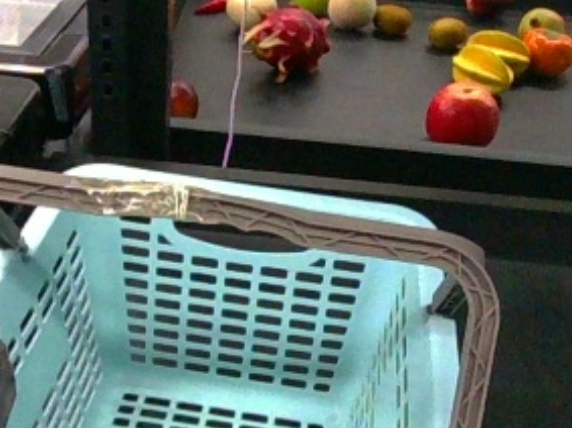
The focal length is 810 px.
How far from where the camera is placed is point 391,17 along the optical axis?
4.721 ft

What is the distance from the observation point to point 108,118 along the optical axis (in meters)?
0.873

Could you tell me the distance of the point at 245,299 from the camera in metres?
0.659

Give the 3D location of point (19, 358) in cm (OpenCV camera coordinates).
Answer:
(-17.5, 9.4, 52.0)

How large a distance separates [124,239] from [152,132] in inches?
11.88

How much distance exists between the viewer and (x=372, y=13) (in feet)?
4.720

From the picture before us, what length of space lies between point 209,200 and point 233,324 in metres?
0.316

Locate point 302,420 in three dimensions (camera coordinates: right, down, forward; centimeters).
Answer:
(1.3, 17.6, 68.9)

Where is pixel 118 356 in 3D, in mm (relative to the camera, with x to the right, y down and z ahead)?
(-146, 124, 695)

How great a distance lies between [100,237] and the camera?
2.070ft

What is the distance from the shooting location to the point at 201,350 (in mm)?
691

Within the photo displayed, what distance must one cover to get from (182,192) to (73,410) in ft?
1.043

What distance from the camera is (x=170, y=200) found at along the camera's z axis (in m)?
0.376

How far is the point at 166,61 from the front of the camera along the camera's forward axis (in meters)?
0.874

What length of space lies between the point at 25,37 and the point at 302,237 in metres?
0.702

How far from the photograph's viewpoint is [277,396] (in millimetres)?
709
